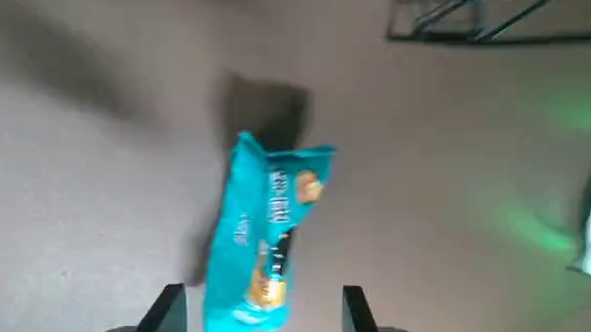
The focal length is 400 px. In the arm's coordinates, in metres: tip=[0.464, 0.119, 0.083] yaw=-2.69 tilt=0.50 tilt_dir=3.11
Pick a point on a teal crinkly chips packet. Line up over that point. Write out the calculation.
Teal crinkly chips packet: pixel (264, 236)
Where the gripper would land: (213, 218)
Error right in the picture ~ 0.015 m
Error up in the picture ~ 0.005 m (measured in the arm's xy plane; from this camera angle, the point appears below the landing spot)
Picture right, in the arm's axes = (cos(yaw), sin(yaw)) = (cos(-2.69), sin(-2.69)) = (-0.900, -0.436)
Picture up, in the arm's axes = (-sin(yaw), cos(yaw)) = (0.436, -0.900)
Move = error right * picture right + error up * picture up = 0.015 * (-0.900, -0.436) + 0.005 * (0.436, -0.900) = (-0.011, -0.011) m
Goal = tip + move = (0.464, 0.119) + (-0.011, -0.011) = (0.453, 0.108) m
Distance to move = sqrt((-0.011)**2 + (-0.011)**2) = 0.016 m
Already lined up (within 0.02 m)? 0.016 < 0.02, so yes
